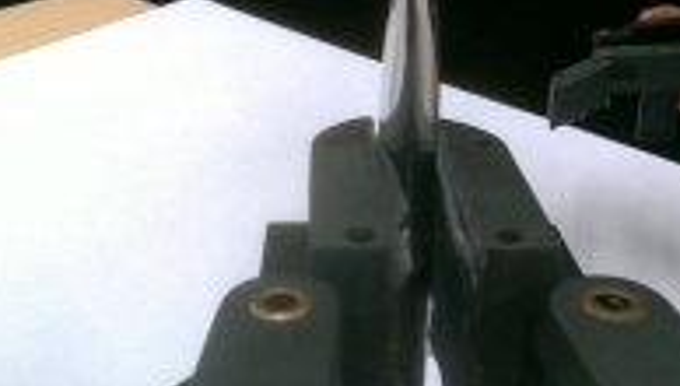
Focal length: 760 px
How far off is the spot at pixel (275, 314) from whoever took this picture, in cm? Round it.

Depth: 7 cm.

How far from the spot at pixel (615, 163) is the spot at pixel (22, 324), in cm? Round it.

Approximately 42 cm.

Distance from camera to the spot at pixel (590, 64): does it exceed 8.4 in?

yes

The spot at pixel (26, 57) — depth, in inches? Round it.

That's 19 in.

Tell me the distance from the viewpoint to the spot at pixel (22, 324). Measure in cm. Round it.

The depth is 29 cm.

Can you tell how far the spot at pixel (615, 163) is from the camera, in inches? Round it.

Around 22 in.

